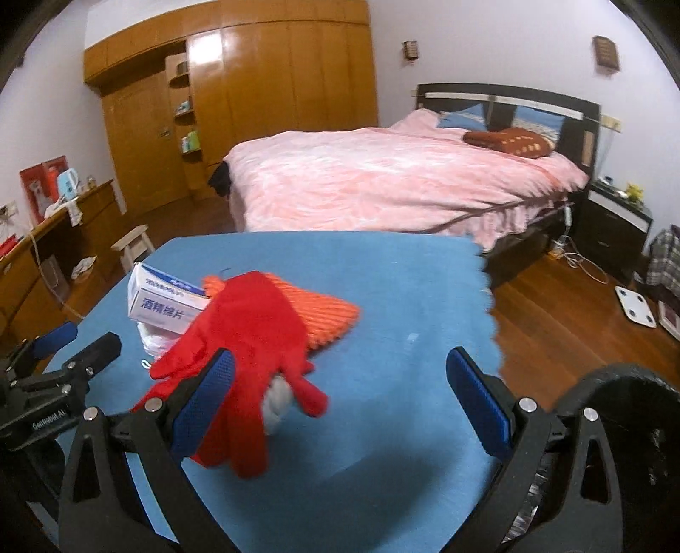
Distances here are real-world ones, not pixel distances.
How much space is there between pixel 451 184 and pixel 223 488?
2.569 feet

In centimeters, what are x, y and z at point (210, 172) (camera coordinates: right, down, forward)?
(-148.4, -120.9, 252.0)

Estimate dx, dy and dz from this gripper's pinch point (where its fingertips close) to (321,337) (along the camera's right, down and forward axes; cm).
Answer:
(-1.6, 0.8, 6.9)

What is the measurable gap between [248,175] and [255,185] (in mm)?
92

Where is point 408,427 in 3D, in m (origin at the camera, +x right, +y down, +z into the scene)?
(0.048, 0.105, 0.160)

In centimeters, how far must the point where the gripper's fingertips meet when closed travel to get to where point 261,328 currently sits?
7.4

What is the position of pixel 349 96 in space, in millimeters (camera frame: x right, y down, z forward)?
(100, -2324, 2723)

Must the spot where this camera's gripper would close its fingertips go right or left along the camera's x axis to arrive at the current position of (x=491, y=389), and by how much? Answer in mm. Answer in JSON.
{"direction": "right", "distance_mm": 49}

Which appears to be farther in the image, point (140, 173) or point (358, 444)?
point (140, 173)

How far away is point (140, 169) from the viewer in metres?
2.40

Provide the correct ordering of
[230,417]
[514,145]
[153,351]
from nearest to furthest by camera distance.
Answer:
[230,417], [153,351], [514,145]

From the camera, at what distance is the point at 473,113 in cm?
166.4

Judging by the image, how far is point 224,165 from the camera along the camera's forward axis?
149.3cm

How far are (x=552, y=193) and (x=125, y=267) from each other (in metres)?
2.54

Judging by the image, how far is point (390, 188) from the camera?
0.60m

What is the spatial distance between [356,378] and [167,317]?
16.8 centimetres

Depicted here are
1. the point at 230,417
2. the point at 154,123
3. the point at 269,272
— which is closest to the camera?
the point at 230,417

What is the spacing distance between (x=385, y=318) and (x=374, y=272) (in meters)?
0.08

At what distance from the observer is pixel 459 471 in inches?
4.92

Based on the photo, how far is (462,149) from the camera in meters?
0.99

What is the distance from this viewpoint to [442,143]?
1.17 meters

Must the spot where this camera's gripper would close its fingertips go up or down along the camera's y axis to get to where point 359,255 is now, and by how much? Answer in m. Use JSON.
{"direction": "up", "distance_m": 0.069}

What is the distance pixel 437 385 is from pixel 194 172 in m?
3.31

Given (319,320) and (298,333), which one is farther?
(319,320)

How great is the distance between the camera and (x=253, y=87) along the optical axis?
220.1cm

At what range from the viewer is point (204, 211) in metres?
2.28

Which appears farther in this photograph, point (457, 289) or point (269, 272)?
point (269, 272)
